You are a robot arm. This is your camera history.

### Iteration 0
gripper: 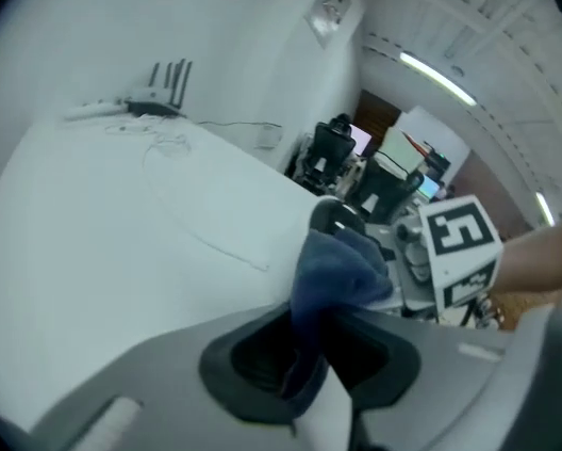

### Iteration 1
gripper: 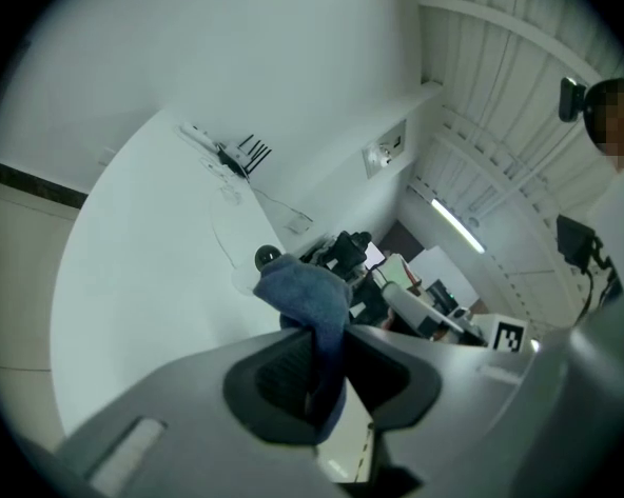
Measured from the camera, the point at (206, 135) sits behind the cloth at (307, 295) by 60.8 centimetres.
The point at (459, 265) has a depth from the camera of 281.1 centimetres.
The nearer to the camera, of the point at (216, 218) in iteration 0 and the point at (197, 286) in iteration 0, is the point at (197, 286) in iteration 0.
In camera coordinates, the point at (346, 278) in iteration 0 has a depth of 8.3 centimetres.
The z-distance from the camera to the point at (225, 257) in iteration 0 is 18.2 centimetres.
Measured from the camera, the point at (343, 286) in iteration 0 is 8.5 centimetres away.
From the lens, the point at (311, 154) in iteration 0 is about 182.0 centimetres away.
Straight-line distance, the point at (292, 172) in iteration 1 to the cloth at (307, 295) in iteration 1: 132.4 centimetres.
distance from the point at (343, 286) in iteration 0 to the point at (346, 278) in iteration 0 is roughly 0.5 centimetres
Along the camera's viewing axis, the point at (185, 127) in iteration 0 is 47.0 centimetres out.
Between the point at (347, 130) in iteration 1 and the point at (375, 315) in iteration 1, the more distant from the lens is the point at (375, 315) in iteration 1.
